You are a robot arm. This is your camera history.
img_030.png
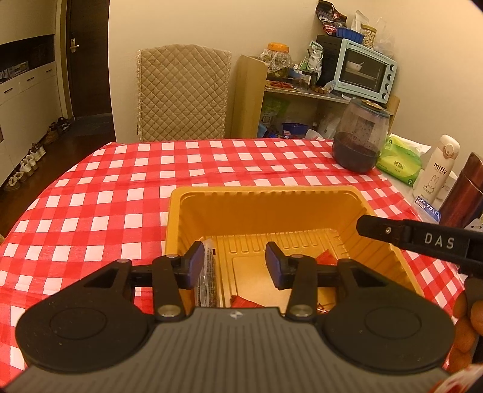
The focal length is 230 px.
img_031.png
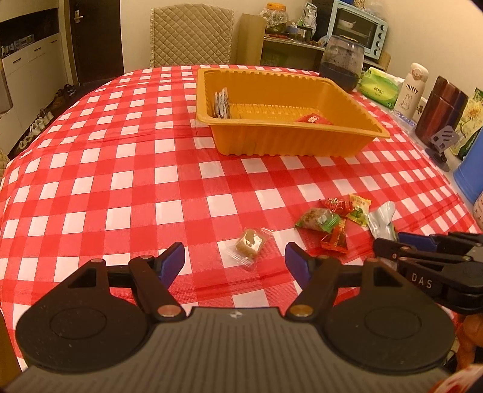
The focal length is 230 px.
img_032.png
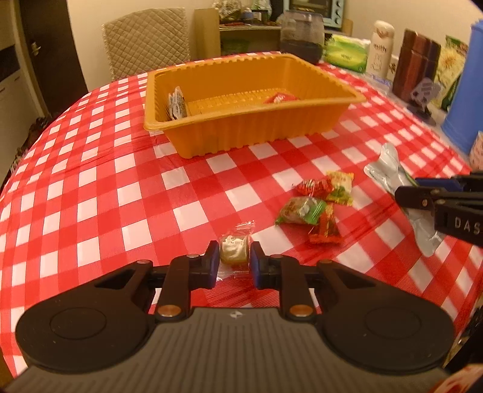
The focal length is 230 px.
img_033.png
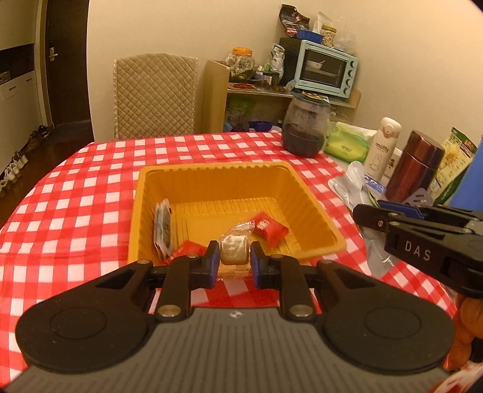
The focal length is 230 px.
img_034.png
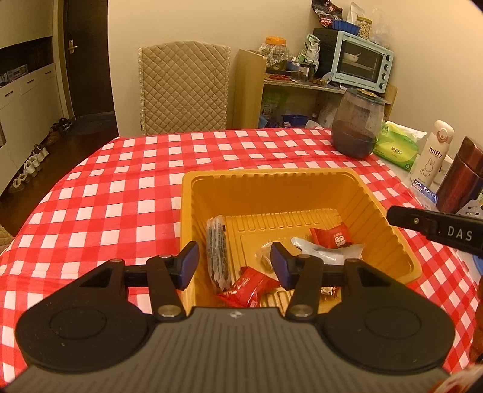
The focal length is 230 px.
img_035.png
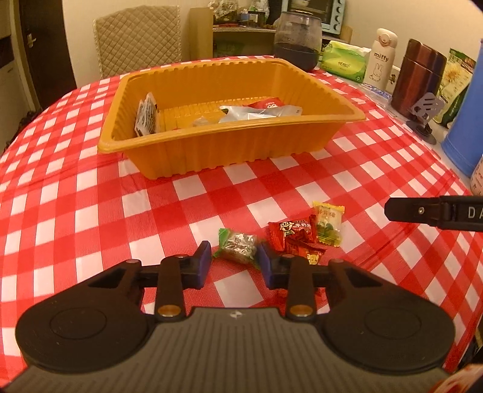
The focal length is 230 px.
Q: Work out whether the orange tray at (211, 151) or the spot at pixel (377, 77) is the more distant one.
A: The spot at pixel (377, 77).
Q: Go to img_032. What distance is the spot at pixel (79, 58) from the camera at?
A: Approx. 36.4 inches.
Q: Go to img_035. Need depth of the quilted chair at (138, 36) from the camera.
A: Approx. 32.2 inches.
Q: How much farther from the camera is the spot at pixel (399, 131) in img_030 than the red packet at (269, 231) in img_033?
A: 28.9 inches.
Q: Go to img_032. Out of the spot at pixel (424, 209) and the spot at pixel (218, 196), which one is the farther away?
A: The spot at pixel (218, 196).
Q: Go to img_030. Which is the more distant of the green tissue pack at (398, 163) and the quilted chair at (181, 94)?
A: The quilted chair.
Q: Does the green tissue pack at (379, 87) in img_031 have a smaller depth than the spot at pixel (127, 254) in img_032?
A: No.
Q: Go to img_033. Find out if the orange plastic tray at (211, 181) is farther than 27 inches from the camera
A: No.
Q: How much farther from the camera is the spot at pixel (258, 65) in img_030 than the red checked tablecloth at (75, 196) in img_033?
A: 19.9 inches.
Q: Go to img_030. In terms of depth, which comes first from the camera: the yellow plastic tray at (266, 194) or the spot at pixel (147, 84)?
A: The yellow plastic tray at (266, 194).
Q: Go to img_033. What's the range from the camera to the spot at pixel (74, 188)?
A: Approx. 14.9 inches.
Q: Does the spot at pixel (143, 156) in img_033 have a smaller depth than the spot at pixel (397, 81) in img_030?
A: Yes.
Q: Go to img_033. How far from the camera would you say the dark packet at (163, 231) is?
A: Approx. 11.2 inches.
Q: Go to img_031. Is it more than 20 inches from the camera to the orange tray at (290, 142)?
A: No.
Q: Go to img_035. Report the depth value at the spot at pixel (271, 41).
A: Approx. 49.4 inches.
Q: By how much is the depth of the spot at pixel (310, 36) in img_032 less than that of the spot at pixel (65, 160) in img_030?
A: 47.9 inches.
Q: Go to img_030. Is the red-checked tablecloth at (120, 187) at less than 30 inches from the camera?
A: Yes.
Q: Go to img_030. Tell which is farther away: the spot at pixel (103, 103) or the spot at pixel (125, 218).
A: The spot at pixel (103, 103).
